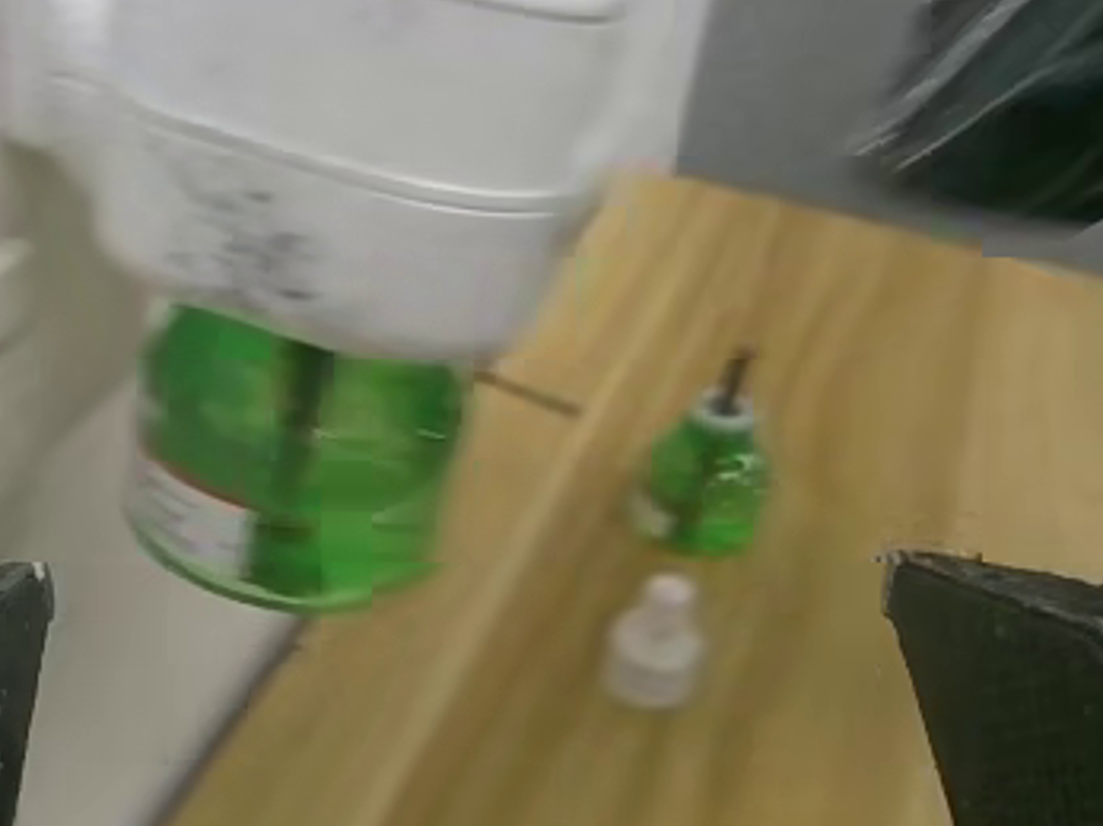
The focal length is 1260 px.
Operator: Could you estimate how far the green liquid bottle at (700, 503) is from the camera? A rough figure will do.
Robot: ~0.42 m
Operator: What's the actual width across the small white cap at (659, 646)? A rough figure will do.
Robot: ~0.03 m
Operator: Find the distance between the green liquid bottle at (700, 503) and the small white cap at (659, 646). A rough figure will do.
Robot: ~0.07 m
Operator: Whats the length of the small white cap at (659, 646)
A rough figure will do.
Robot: ~0.04 m
